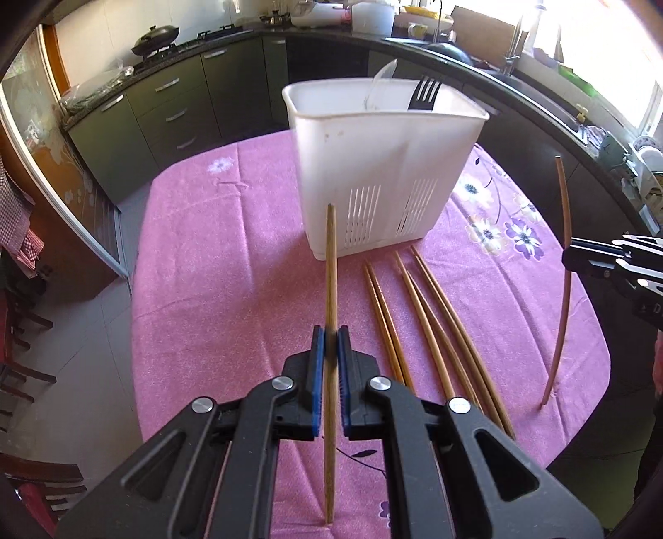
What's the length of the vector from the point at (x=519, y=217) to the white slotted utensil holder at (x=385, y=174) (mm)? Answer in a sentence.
A string stretched from the point at (x=519, y=217) to the white slotted utensil holder at (x=385, y=174) would measure 278 mm.
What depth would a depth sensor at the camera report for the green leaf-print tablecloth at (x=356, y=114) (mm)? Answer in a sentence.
I'd need a view that shows the green leaf-print tablecloth, and this one doesn't.
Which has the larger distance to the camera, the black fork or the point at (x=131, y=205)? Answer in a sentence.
Between the point at (x=131, y=205) and the black fork, the one that lies farther from the camera is the point at (x=131, y=205).
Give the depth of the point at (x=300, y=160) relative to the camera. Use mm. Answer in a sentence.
Relative to the camera, the point at (x=300, y=160) sits at a depth of 151 mm.
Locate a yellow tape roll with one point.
I don't see a yellow tape roll.
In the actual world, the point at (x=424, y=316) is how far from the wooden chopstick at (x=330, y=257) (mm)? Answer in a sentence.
The wooden chopstick at (x=330, y=257) lies at a distance from the point at (x=424, y=316) of about 128 mm.
